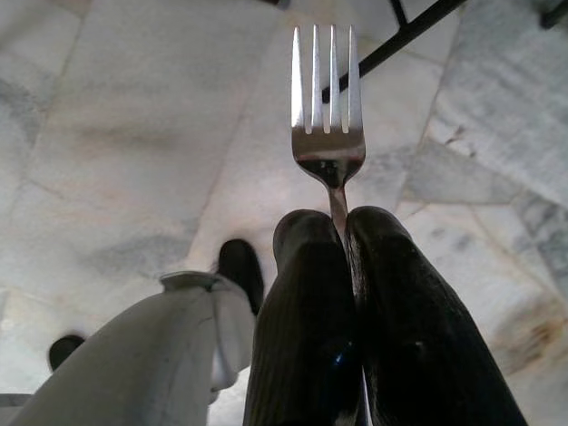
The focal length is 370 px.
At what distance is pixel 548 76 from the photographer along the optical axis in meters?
0.65

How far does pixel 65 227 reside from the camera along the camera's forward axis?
0.63 metres

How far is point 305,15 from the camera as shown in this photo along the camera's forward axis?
62.7 cm

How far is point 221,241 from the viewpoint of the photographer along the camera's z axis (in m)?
0.63

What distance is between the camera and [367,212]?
0.298 ft

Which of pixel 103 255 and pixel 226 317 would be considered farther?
pixel 103 255

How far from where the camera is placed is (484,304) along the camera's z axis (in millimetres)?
670

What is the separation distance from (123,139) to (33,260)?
266 millimetres

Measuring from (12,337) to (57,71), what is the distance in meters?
0.47

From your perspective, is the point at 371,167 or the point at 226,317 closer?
the point at 226,317

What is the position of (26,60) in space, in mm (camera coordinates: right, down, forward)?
(-450, -268, 621)

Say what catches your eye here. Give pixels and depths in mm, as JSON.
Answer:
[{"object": "fork", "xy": [328, 149], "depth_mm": 115}]

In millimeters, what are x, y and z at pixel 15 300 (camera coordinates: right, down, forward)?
(-471, 154, 629)

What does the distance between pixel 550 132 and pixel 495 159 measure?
115mm

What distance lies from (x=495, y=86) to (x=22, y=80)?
847 mm

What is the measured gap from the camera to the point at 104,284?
0.63m

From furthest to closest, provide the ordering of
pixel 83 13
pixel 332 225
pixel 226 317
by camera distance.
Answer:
pixel 83 13, pixel 226 317, pixel 332 225

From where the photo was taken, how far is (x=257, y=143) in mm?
629
